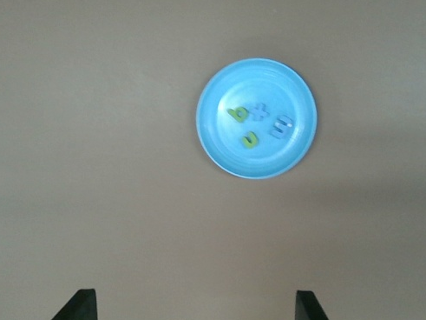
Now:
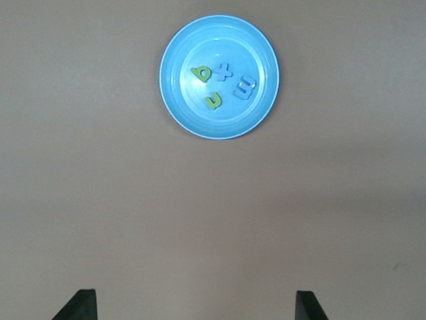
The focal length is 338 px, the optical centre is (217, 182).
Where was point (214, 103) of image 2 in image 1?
[250, 143]
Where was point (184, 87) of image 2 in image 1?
[220, 126]
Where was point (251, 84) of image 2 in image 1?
[287, 124]
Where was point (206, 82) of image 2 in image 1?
[242, 122]
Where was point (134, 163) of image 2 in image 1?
[168, 197]
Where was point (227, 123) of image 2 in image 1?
[262, 162]
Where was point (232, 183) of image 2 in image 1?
[265, 220]
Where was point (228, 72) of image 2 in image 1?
[265, 113]
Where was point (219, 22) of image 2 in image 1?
[258, 64]
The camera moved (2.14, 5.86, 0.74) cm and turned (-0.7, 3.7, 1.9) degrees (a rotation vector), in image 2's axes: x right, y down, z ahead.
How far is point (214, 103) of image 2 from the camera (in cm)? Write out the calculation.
Match in image 1: (250, 143)
Lens distortion: small
Without the rotation = (250, 143) rotated by (0.7, -3.7, -1.9) degrees = (227, 138)
Parallax in y = 138 − 103 = 35 px
Pixels from centre = 138 − 182 = -44 px
Depth = (focal length × move down − pixels from centre × move ahead) / parallax = (338 × 5.86 − (-44) × 0.74) / 35 = (1980.68 − (-32.56)) / 35 = 2013.24 / 35 = 57.5 cm
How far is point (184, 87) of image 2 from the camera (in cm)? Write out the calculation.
Match in image 1: (220, 126)
Lens distortion: small
Without the rotation = (220, 126) rotated by (0.7, -3.7, -1.9) degrees = (196, 122)
Parallax in y = 122 − 87 = 35 px
Pixels from centre = 122 − 182 = -60 px
Depth = (focal length × move down − pixels from centre × move ahead) / parallax = (338 × 5.86 − (-60) × 0.74) / 35 = (1980.68 − (-44.4)) / 35 = 2025.08 / 35 = 57.9 cm
